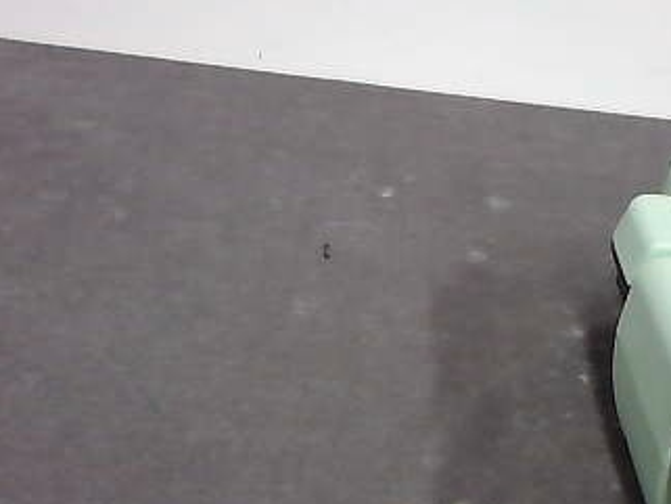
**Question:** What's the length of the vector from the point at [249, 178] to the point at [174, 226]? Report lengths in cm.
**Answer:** around 7.4cm

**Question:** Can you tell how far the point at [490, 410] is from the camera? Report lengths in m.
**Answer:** around 0.358m

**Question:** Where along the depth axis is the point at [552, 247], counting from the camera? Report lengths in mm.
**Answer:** around 490mm

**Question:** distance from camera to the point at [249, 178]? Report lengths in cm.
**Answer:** around 54.1cm

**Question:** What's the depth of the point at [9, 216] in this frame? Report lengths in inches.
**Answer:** around 18.8in

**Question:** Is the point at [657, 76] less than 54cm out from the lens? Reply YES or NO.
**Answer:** NO

